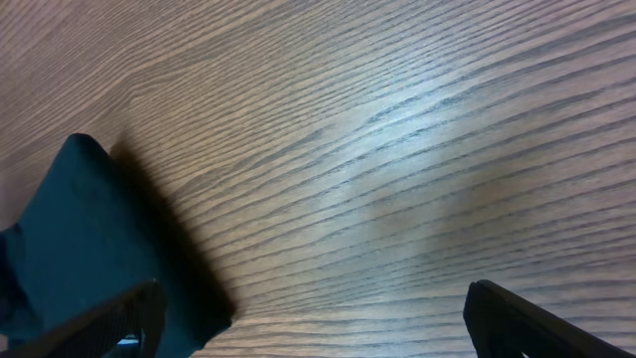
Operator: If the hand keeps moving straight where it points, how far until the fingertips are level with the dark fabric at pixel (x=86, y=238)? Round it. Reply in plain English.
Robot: The along-axis distance from the fingertips to the dark fabric at pixel (x=86, y=238) works out to 15 centimetres.
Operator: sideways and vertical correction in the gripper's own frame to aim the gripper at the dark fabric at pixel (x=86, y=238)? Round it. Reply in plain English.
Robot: To center the dark fabric at pixel (x=86, y=238) on the tool axis, the gripper moves 19 centimetres to the left and 8 centimetres down.
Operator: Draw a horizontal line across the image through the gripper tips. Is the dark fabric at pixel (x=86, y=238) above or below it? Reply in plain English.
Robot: The dark fabric at pixel (x=86, y=238) appears above the gripper tips in the image.
